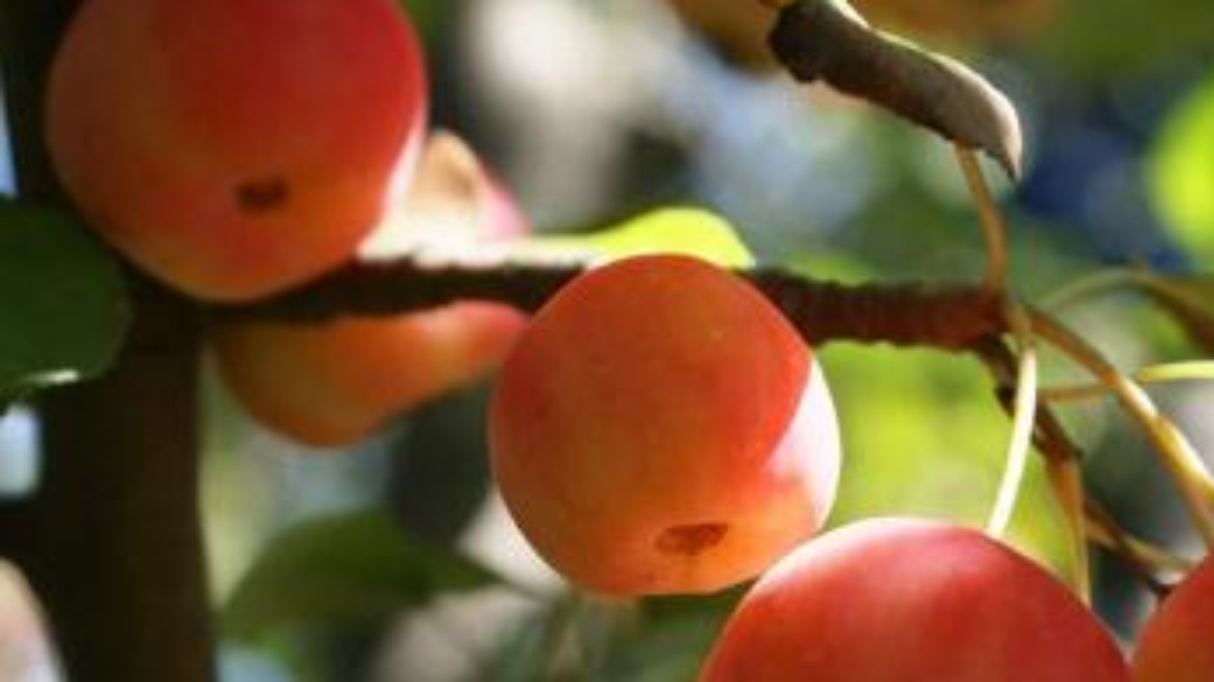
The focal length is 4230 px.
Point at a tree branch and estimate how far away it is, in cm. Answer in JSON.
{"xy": [554, 274], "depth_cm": 37.1}
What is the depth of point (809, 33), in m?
0.32
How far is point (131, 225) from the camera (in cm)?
37.2
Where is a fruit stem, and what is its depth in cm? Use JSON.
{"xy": [1016, 337], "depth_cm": 34.3}
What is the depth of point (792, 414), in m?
0.33
